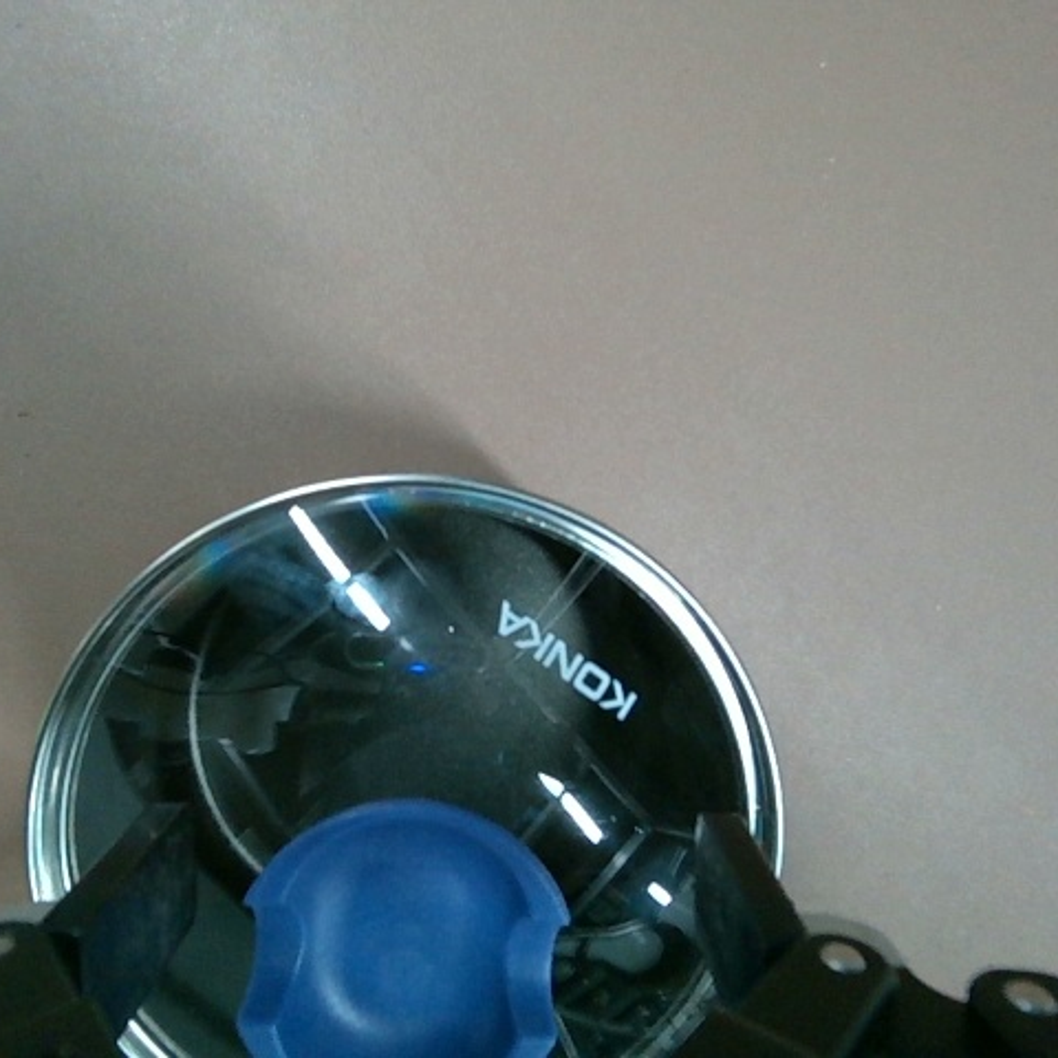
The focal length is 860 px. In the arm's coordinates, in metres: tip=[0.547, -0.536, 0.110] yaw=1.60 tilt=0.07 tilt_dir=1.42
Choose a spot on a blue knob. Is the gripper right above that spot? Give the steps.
Blue knob: pixel (404, 933)
Going straight down, the gripper lands at: (447, 861)
Gap right in the image ≈ -0.008 m
Gap up in the image ≈ -0.005 m
Image right, in the arm's axes = (cos(yaw), sin(yaw)) = (cos(1.60), sin(1.60)) = (-0.029, 1.000)
Image up, in the arm's axes = (-sin(yaw), cos(yaw)) = (-1.000, -0.029)
Move = gap right × image right + gap up × image up = -0.008 × (-0.029, 1.000) + (-0.005) × (-1.000, -0.029) = (0.005, -0.008) m
Goal = tip + move = (0.547, -0.536) + (0.005, -0.008) = (0.552, -0.544) m
Length of the move = √(0.005² + (-0.008)²) = 0.009 m
Lined up (within 0.02 m)? 0.009 < 0.02, so yes
